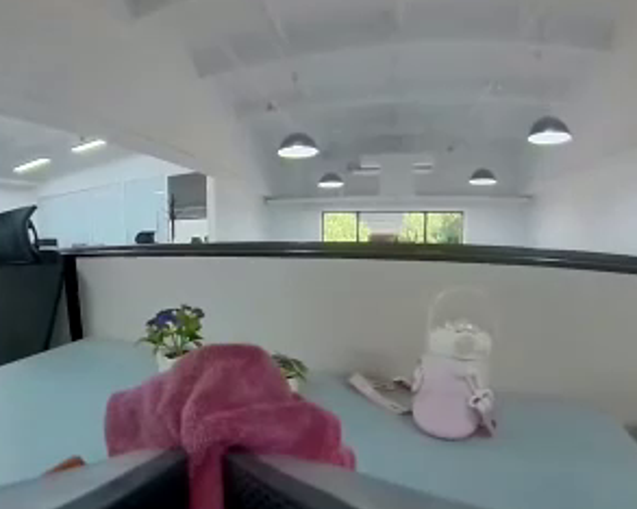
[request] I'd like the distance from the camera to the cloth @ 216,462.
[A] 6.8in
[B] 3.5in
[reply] B
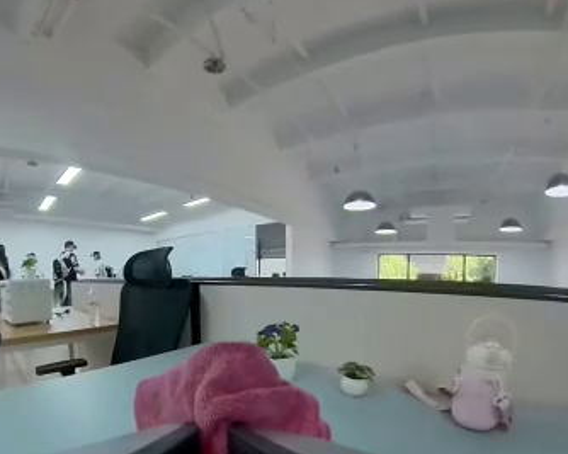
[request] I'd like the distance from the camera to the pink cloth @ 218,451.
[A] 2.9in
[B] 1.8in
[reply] A
